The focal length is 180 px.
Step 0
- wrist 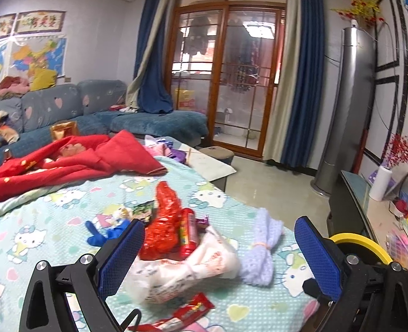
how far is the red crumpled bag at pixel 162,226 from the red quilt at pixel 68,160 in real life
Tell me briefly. Somewhere around 402 millimetres.
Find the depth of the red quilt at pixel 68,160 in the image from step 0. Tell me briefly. Close to 445 millimetres.
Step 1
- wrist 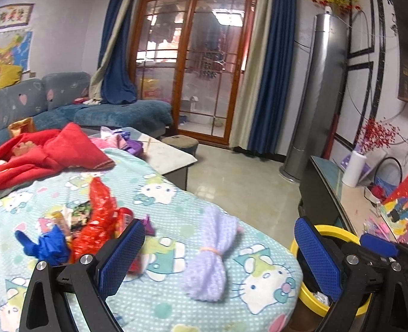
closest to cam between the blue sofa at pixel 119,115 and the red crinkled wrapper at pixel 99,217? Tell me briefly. The red crinkled wrapper, it seems.
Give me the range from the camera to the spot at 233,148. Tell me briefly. It's roughly 2299 millimetres from the lens.
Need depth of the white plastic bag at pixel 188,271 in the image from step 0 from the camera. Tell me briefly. Somewhere near 192 millimetres.
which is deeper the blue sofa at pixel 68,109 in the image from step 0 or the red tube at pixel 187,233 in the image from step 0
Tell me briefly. the blue sofa
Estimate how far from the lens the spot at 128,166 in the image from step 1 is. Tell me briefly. Its depth is about 463 millimetres.
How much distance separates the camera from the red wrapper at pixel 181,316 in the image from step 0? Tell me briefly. That's 164 millimetres.
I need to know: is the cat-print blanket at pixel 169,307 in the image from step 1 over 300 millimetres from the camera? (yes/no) No.
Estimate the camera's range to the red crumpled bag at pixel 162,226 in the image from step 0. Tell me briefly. Roughly 271 millimetres from the viewpoint.
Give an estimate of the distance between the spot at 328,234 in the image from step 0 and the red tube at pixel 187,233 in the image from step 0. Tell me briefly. Best guess: 1276 millimetres.
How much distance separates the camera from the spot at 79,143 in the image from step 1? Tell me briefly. Roughly 411 millimetres from the viewpoint.
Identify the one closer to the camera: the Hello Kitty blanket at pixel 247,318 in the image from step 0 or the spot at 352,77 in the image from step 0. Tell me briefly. The Hello Kitty blanket at pixel 247,318 in the image from step 0 is closer.
